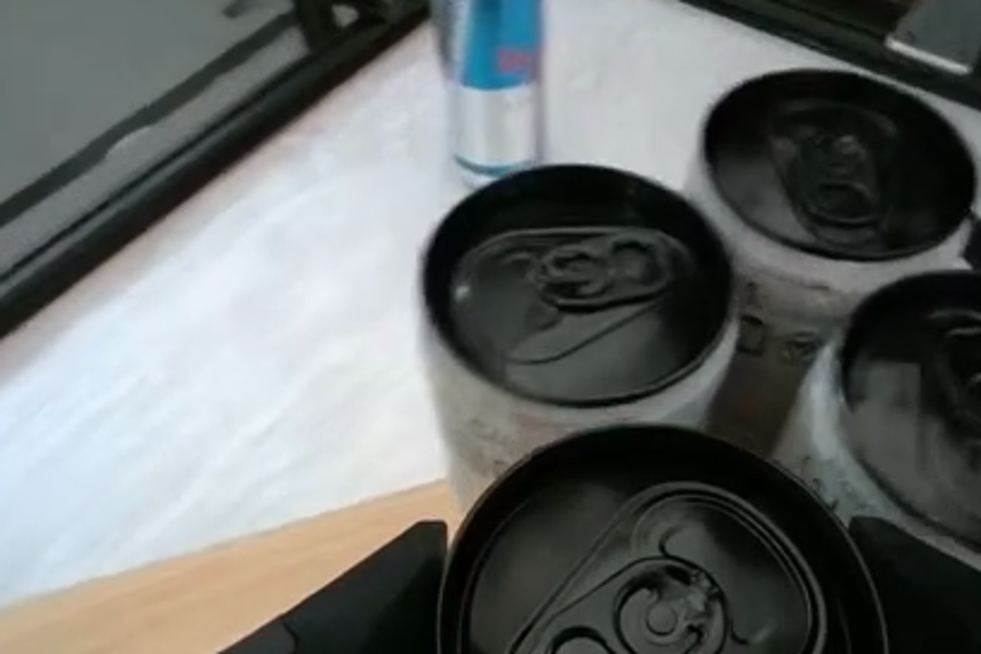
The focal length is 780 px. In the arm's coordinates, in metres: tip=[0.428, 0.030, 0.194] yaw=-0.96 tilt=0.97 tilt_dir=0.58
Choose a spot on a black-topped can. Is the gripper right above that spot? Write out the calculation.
Black-topped can: pixel (652, 626)
Spot straight below the gripper: (629, 554)
Gap right in the picture ≈ 0.000 m
Gap up in the picture ≈ -0.015 m
Picture right, in the arm's axes = (cos(yaw), sin(yaw)) = (cos(-0.96), sin(-0.96)) = (0.574, -0.819)
Picture up, in the arm's axes = (-sin(yaw), cos(yaw)) = (0.819, 0.574)
Move = gap right * picture right + gap up * picture up = 0.000 * (0.574, -0.819) + (-0.015) * (0.819, 0.574) = (-0.012, -0.009) m
Goal = tip + move = (0.428, 0.030) + (-0.012, -0.009) = (0.416, 0.021) m
Distance to move = sqrt((-0.012)^2 + (-0.009)^2) = 0.015 m
Lined up (within 0.02 m)? 0.015 < 0.02, so yes
